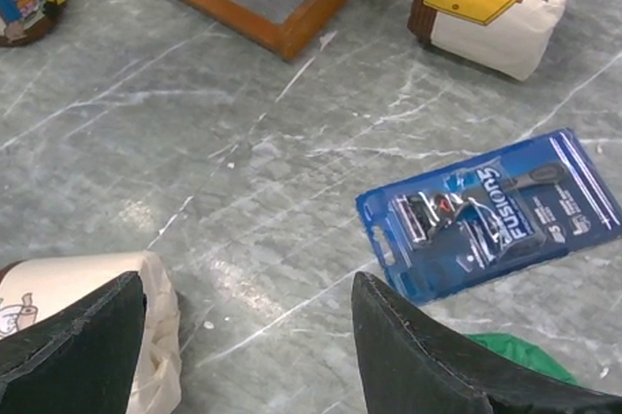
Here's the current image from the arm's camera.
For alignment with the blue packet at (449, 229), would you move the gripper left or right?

right

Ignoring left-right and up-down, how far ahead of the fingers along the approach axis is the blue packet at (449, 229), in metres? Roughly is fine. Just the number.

0.18

